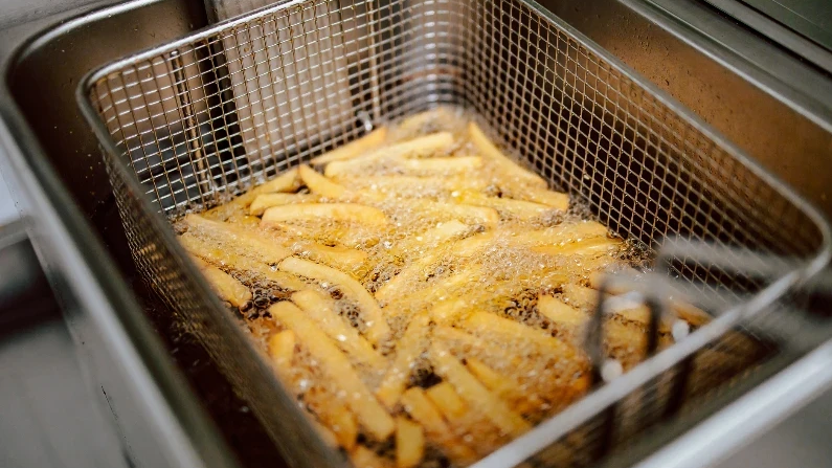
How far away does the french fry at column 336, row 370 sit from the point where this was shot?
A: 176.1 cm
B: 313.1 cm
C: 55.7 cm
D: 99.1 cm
C: 55.7 cm
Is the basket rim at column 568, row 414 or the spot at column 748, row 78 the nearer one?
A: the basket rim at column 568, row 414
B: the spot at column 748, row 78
A: the basket rim at column 568, row 414
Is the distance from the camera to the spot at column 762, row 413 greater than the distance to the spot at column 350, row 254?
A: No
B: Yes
A: No
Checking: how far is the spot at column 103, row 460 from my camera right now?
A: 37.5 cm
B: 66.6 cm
B: 66.6 cm
